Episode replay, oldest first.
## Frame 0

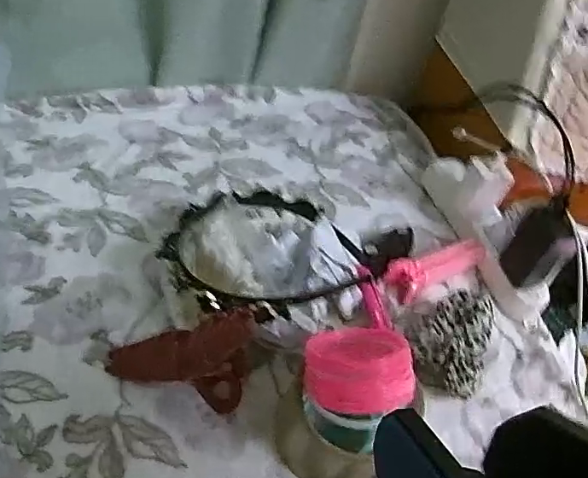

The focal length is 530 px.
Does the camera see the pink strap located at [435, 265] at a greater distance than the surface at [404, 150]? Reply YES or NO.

NO

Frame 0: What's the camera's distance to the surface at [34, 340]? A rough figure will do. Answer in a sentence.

Along the camera's viewing axis, the surface at [34, 340] is 34 centimetres out.

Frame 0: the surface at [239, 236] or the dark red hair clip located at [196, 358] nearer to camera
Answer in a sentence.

Out of the surface at [239, 236] and the dark red hair clip located at [196, 358], closest to the camera is the dark red hair clip located at [196, 358].

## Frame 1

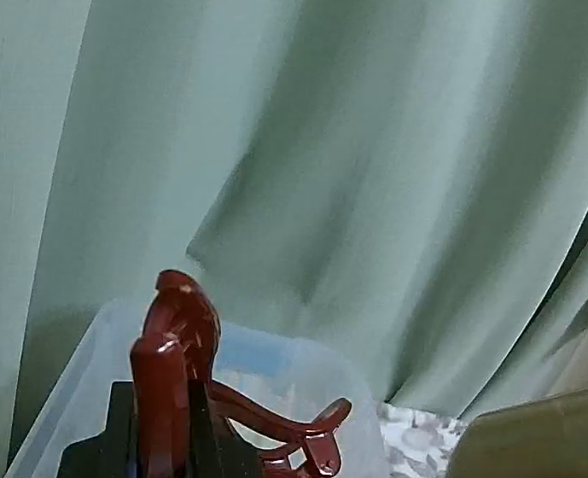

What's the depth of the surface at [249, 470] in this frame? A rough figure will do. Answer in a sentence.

Seen from the camera, the surface at [249, 470] lies at a depth of 9 centimetres.

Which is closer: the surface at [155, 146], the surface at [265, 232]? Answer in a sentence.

Comparing the surface at [155, 146] and the surface at [265, 232], the smaller distance from the camera belongs to the surface at [155, 146].

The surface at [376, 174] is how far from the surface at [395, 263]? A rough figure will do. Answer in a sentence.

The distance separating the surface at [395, 263] and the surface at [376, 174] is roughly 11 centimetres.

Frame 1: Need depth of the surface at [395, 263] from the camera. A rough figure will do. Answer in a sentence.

From where the picture was taken, the surface at [395, 263] is about 56 centimetres away.

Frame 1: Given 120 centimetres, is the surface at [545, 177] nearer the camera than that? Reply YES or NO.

YES

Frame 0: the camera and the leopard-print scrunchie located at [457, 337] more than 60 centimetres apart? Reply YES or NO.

NO

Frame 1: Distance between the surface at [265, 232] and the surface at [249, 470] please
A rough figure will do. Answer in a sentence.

Going straight from the surface at [265, 232] to the surface at [249, 470] covers 46 centimetres.

